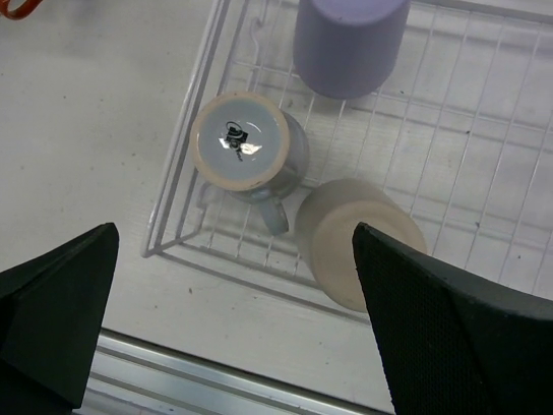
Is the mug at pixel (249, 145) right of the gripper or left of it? right
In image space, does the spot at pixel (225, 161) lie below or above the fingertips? Above.
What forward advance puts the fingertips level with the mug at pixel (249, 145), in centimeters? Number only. 10.4
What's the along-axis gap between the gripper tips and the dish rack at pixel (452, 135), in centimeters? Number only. 18.2
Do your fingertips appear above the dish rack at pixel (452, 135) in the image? Nope.
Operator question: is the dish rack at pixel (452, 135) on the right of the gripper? Yep.
